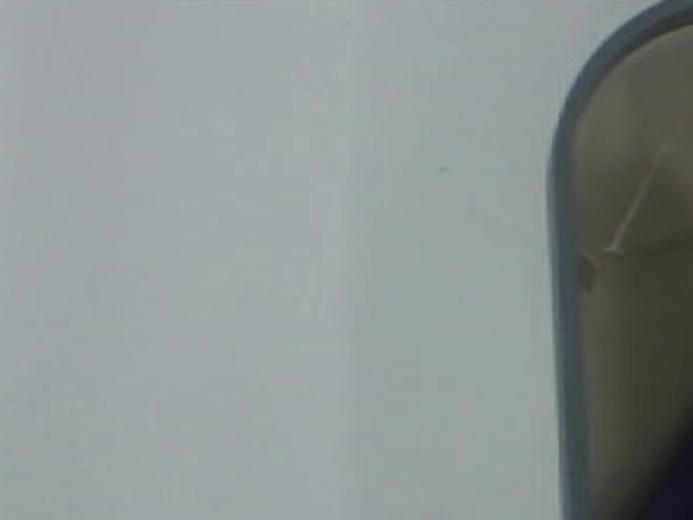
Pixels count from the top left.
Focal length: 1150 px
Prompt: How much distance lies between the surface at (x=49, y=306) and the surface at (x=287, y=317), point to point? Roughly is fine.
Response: about 10 cm

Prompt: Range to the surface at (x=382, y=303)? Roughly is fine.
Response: about 48 cm

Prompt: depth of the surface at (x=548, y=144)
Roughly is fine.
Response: about 49 cm

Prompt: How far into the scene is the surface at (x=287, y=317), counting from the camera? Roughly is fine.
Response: about 48 cm

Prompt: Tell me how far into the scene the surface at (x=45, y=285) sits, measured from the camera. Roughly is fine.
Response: about 50 cm

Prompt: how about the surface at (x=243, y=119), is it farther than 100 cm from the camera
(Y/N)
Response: N

